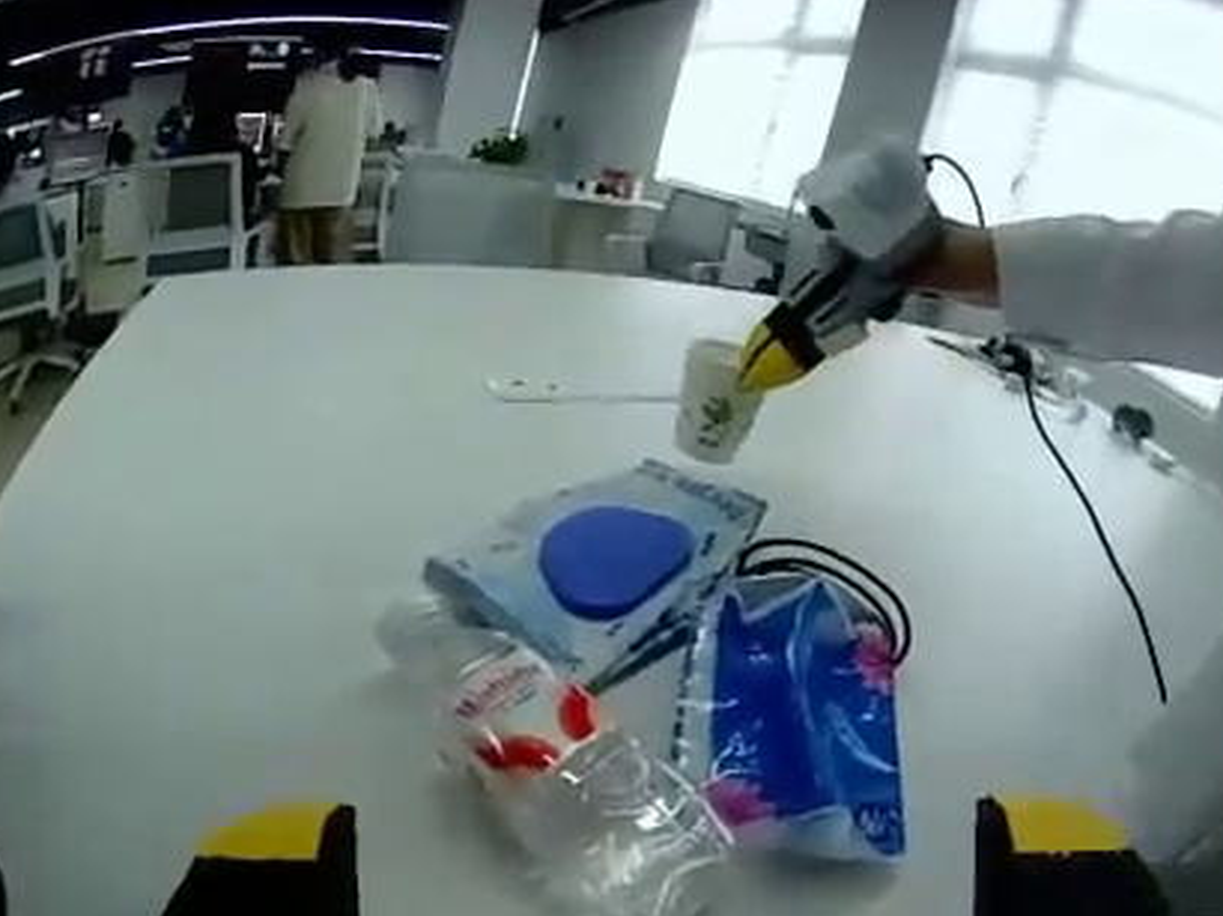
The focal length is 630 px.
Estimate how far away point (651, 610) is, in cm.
33.8
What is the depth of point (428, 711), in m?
0.26
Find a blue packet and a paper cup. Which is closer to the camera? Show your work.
Blue packet: pixel (783, 720), depth ~ 25.6 cm
Paper cup: pixel (717, 413), depth ~ 45.2 cm
Depths: 25.6 < 45.2
Answer: blue packet
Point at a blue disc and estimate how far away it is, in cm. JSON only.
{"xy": [610, 556], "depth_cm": 36.3}
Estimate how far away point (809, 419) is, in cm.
70.2
